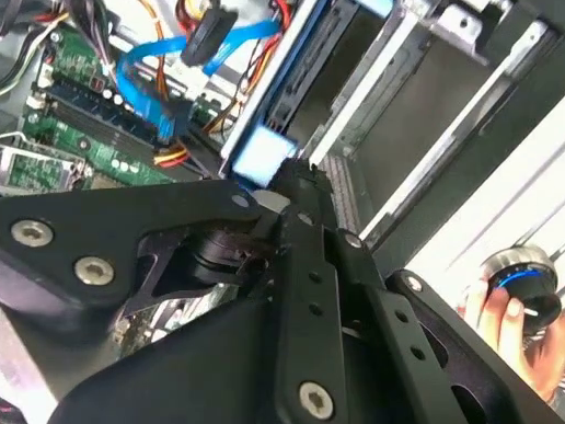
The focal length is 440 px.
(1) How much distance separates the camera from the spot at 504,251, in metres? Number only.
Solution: 0.416
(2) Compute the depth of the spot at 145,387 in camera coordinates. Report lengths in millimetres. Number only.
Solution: 60
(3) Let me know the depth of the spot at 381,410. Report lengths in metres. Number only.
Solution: 0.076
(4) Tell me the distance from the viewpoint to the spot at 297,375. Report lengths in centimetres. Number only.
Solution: 6.5
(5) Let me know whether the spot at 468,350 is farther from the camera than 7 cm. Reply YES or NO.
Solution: YES
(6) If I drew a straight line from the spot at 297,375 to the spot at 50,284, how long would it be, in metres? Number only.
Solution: 0.039
